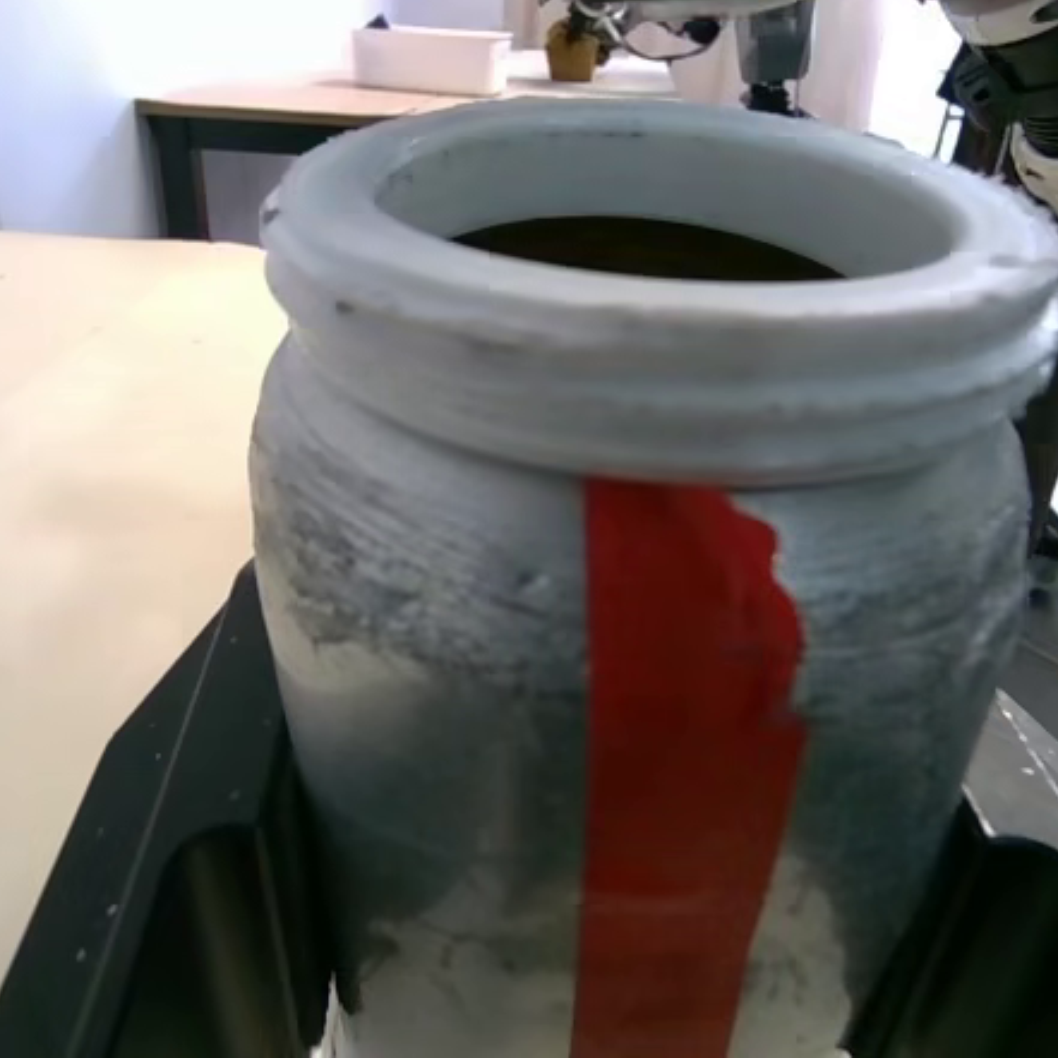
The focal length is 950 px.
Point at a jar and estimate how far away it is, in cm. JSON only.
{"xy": [493, 428], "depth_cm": 5.3}
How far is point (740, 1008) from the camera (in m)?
0.061
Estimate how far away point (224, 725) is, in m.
0.064
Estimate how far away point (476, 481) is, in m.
0.055
